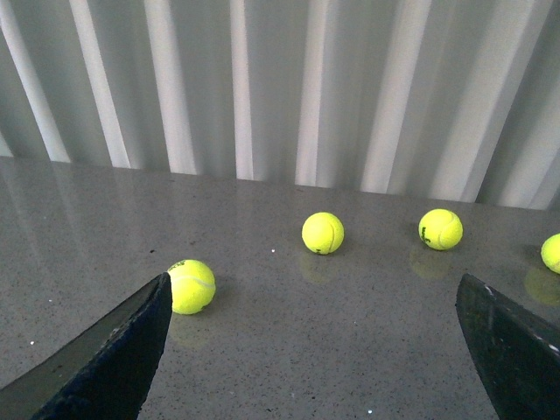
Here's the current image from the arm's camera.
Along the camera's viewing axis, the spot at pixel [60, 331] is 0.41 m out.
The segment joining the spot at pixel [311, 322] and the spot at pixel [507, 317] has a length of 0.38 m.
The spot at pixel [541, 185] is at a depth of 0.70 m.
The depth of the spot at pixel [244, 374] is 0.38 m.
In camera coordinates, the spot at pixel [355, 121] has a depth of 0.70 m.
